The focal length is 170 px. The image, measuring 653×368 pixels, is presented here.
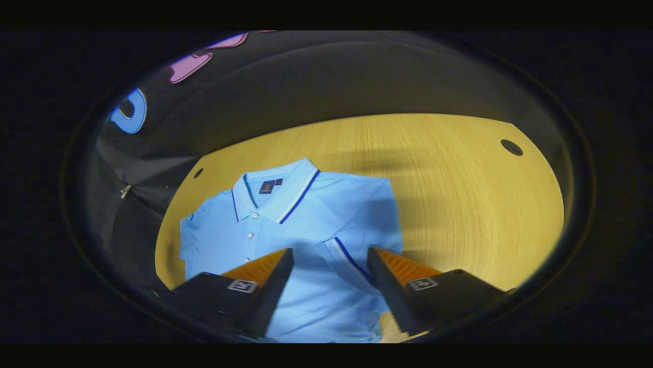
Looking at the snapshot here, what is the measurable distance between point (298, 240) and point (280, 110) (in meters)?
0.33

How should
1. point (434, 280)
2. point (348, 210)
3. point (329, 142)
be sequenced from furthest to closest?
point (329, 142), point (348, 210), point (434, 280)

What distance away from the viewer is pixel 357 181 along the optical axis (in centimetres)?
22.9

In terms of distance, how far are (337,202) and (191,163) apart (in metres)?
0.71

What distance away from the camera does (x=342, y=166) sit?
0.27 metres

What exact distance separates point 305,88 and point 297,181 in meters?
0.22

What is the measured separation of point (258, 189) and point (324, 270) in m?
0.20

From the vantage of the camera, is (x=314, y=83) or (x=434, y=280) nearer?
(x=434, y=280)

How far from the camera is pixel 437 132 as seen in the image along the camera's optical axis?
252mm

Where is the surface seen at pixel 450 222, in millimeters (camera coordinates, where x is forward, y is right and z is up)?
(155, 151, -48)

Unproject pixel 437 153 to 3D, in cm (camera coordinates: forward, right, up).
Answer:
(22.3, 18.4, 6.6)

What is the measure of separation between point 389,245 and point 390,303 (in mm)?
90

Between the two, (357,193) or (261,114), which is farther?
(261,114)

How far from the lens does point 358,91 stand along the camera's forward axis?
10.97 inches

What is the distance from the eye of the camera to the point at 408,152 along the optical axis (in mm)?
242

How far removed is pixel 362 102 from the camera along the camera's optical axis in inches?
12.28

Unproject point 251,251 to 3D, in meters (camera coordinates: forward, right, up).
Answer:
(0.216, -0.118, -0.112)

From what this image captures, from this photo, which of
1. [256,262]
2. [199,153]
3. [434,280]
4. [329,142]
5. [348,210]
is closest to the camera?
[434,280]

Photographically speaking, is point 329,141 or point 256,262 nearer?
point 256,262

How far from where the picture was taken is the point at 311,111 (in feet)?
1.14

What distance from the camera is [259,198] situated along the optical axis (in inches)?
10.62

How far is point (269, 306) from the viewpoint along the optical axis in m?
0.07

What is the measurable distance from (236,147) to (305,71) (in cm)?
35.9
